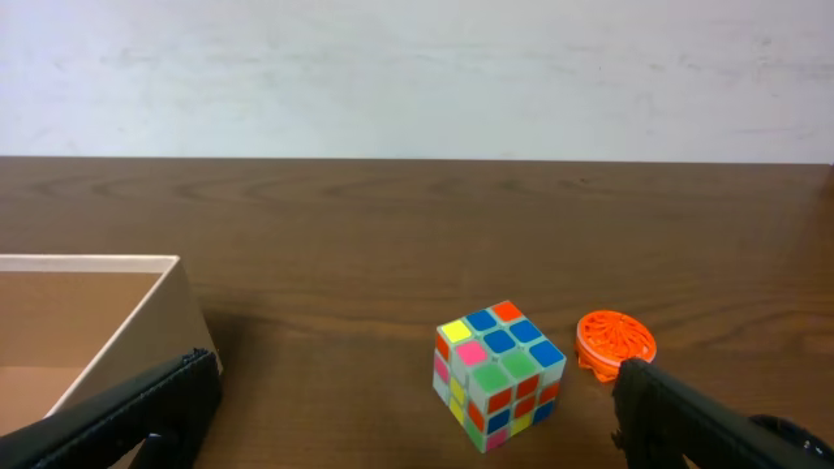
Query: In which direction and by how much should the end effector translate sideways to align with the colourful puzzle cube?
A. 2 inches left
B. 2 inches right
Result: B
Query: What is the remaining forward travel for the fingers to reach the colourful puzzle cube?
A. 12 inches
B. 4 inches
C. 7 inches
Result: B
